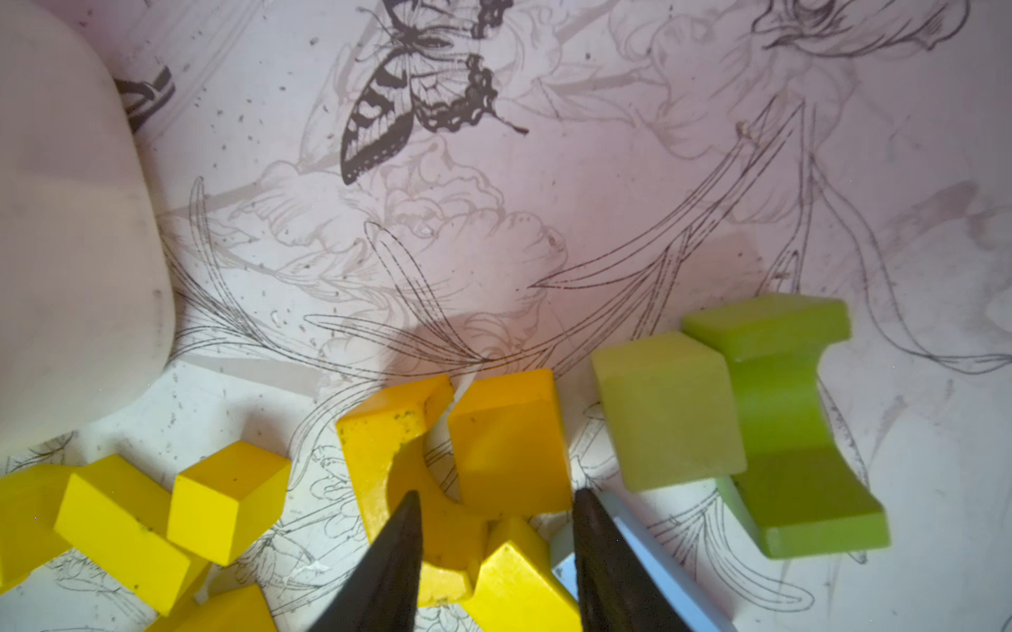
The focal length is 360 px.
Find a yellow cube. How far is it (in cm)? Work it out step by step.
Location: (507, 433)
Opposite edges: (454, 456), (565, 438)
Apparent span = sqrt((565 - 454)^2 + (456 - 438)^2) = 112 px
True span: about 3.1 cm
Depth = focal length * true span / apparent span = 360 * 3.1 / 112 = 10.0 cm
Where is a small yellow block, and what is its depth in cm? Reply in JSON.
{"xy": [230, 492], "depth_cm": 12.0}
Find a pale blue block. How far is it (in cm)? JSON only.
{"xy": [683, 593], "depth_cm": 10.8}
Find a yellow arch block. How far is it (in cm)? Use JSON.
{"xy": [385, 426], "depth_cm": 10.3}
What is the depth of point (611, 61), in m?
0.11
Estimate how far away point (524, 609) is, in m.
0.12
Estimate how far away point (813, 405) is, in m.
0.10
